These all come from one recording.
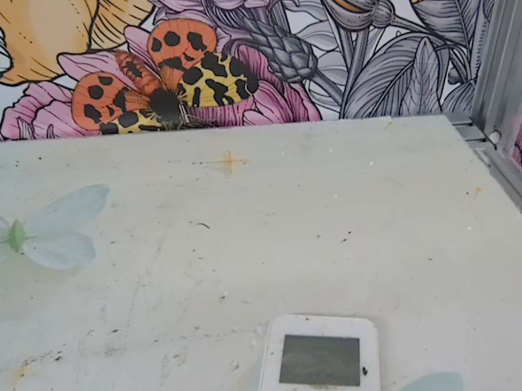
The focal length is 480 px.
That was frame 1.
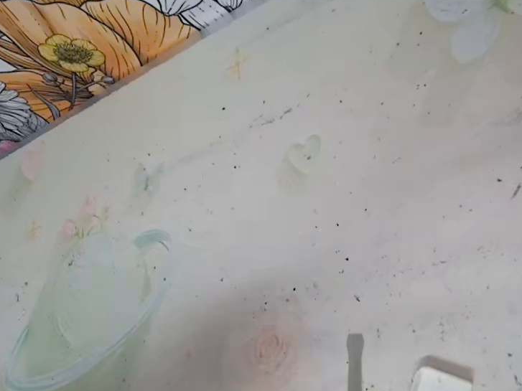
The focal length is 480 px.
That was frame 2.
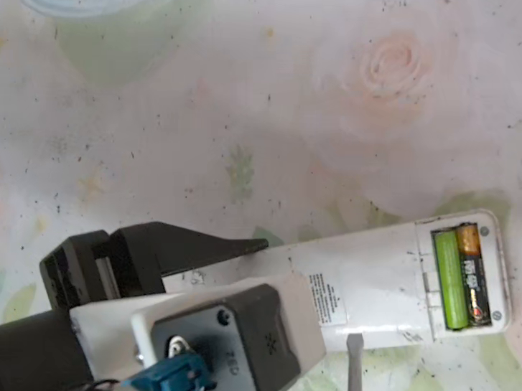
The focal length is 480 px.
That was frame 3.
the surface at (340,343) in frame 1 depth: 23.0 cm
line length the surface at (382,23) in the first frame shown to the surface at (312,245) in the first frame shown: 22.7 cm
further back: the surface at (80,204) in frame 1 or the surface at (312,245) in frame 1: the surface at (80,204) in frame 1
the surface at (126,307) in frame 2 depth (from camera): 50.4 cm
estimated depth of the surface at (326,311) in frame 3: 23.6 cm
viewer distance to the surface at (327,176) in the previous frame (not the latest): 40.0 cm
